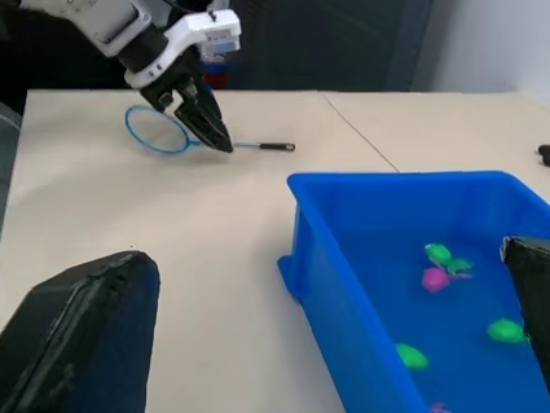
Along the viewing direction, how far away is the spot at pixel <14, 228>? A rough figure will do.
approx. 40 cm
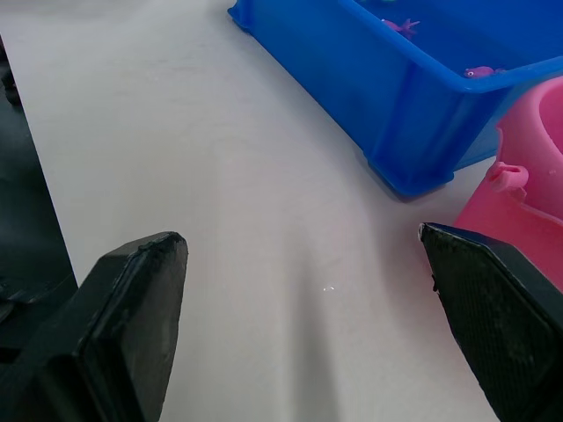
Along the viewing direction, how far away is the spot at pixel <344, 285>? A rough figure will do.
approx. 18 cm
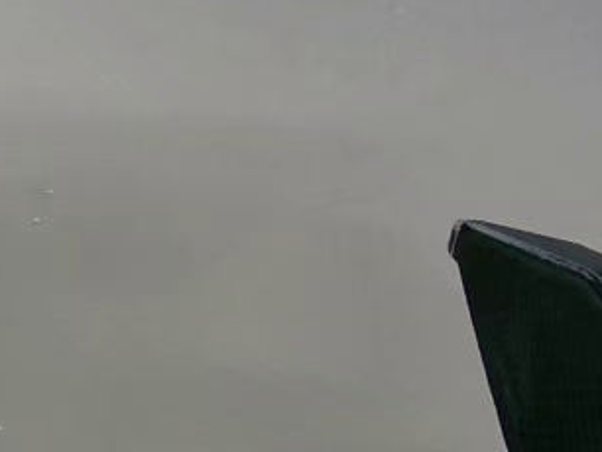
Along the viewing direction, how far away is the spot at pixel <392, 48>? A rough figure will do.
approx. 18 cm
